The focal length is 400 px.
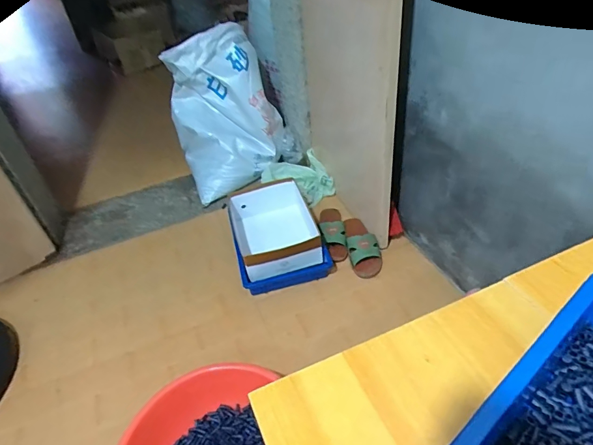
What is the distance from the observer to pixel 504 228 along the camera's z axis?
32.24 inches

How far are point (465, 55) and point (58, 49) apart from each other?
236.9 cm

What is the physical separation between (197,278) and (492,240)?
0.73 meters

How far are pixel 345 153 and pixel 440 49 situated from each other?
21.35 inches

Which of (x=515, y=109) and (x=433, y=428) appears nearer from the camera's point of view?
(x=433, y=428)

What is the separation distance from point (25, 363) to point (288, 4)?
116.6cm

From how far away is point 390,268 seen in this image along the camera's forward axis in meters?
1.07

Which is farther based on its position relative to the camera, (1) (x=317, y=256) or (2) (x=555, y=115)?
(1) (x=317, y=256)

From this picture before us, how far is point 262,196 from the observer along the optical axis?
4.060ft

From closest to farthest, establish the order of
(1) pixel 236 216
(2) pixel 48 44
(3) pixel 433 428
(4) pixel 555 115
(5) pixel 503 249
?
(3) pixel 433 428
(4) pixel 555 115
(5) pixel 503 249
(1) pixel 236 216
(2) pixel 48 44

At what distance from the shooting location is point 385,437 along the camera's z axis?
1.057ft

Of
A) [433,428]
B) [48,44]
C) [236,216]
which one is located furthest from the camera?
[48,44]

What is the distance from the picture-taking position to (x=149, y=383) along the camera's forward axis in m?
0.92

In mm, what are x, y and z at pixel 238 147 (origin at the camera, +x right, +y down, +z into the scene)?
(-195, -250, 1347)

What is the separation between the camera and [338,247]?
1.14 meters

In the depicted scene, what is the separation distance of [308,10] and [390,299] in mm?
839

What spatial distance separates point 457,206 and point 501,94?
0.958 ft

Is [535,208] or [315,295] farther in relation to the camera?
[315,295]

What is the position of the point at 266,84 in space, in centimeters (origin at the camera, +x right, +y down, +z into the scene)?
(-11.4, -51.8, 151.6)

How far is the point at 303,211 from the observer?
121.5 cm

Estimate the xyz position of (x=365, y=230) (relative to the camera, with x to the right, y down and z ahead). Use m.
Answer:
(0.201, 0.022, 1.166)

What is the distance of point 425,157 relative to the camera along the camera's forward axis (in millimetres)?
997

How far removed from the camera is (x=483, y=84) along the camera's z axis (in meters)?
0.75
